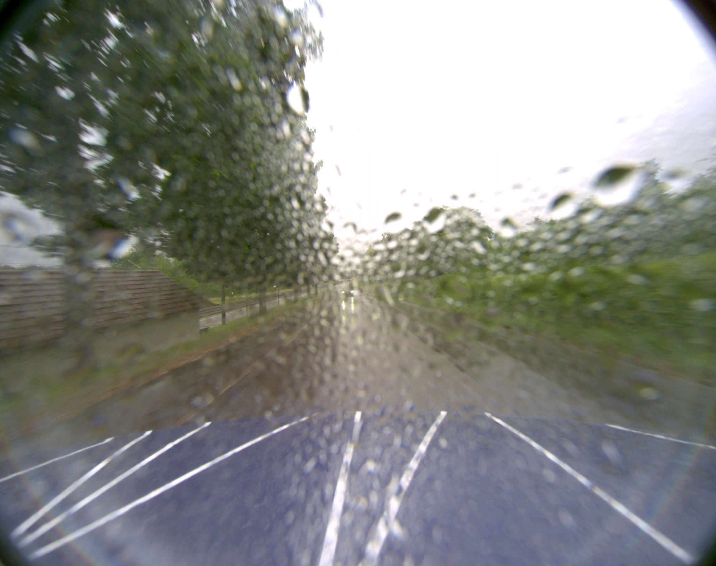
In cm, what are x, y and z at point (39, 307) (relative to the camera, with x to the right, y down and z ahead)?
(-932, 63, 734)

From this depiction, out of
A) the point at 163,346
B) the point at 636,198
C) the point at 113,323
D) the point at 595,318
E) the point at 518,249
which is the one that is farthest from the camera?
the point at 518,249

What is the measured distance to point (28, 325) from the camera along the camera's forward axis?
657 cm

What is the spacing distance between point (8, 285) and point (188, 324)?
220 inches

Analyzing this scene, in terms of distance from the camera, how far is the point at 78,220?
443cm

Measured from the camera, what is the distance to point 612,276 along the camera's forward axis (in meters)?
6.79

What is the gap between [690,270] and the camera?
547 centimetres

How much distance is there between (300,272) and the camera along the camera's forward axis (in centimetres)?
2315

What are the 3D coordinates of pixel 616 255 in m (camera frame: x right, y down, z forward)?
(13.84, -1.64, 13.51)

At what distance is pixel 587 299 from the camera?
641 cm

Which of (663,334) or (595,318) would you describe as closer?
(663,334)

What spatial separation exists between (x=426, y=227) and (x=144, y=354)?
3591 centimetres

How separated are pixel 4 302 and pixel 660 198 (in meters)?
25.8

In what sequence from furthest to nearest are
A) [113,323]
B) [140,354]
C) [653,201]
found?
[653,201]
[140,354]
[113,323]

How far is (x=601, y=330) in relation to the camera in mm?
6153

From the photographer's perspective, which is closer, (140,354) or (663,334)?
(663,334)

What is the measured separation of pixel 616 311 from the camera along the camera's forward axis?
5761 mm

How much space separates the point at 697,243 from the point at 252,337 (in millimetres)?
18611

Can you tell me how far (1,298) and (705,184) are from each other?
1181 inches

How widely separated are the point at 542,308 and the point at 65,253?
38.6ft

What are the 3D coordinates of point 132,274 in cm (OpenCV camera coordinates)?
(-1068, -55, 1182)

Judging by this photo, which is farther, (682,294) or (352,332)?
(352,332)

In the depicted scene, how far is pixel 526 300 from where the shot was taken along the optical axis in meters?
9.10
